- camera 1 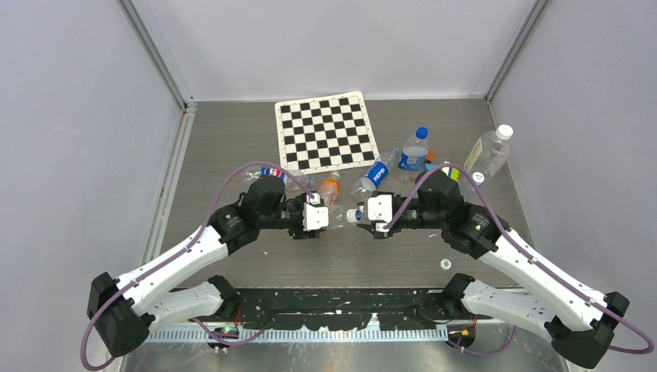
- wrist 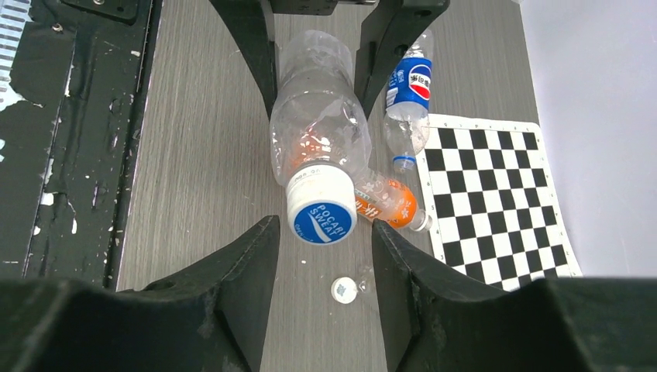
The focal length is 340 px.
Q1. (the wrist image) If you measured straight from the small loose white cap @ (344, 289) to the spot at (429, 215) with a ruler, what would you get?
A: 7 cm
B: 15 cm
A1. B: 15 cm

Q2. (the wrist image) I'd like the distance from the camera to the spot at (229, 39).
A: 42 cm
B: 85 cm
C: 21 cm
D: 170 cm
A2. A: 42 cm

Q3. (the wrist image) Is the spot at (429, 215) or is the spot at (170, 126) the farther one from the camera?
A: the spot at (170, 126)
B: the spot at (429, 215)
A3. B: the spot at (429, 215)

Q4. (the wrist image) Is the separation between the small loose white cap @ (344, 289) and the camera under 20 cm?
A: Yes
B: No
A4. B: No

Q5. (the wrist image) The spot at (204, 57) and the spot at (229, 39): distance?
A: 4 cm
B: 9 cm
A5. A: 4 cm

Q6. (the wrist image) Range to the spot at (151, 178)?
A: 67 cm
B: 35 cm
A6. B: 35 cm

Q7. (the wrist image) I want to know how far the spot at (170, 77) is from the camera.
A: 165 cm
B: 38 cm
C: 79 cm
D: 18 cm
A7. B: 38 cm

